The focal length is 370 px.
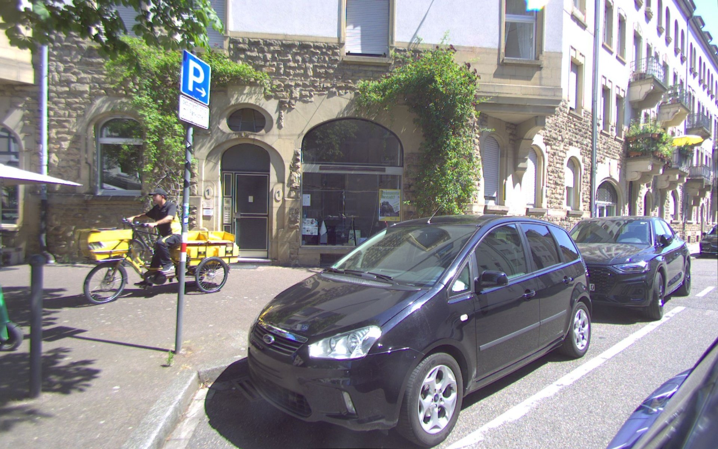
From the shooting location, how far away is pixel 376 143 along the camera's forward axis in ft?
47.1

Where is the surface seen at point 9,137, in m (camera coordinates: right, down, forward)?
(-8.69, -2.01, 9.38)

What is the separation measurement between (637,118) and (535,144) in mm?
9995

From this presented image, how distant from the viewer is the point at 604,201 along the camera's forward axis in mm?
17326

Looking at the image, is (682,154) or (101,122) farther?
(682,154)

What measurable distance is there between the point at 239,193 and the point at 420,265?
6571 millimetres

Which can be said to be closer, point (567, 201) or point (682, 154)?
point (567, 201)

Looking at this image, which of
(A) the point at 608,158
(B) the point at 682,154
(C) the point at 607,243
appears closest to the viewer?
(C) the point at 607,243

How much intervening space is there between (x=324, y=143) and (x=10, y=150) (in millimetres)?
9377

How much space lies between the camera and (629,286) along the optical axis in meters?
5.64

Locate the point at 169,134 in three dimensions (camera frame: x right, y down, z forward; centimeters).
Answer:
(-453, -204, 912)

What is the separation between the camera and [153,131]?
943 centimetres

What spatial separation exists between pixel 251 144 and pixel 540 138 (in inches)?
372

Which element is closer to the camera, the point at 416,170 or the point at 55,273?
the point at 55,273

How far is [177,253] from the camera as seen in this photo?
6258 mm

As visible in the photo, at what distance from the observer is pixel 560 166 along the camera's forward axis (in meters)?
13.6

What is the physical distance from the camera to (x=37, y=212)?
9.22 metres

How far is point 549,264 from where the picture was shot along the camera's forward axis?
3899 mm

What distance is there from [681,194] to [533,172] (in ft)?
68.8

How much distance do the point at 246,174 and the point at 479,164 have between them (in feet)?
20.2

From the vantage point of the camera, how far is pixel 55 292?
6.05m

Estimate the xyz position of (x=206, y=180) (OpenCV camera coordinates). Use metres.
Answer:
(-3.83, -0.98, 9.63)

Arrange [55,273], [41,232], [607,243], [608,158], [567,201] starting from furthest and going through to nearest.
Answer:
1. [608,158]
2. [567,201]
3. [41,232]
4. [55,273]
5. [607,243]
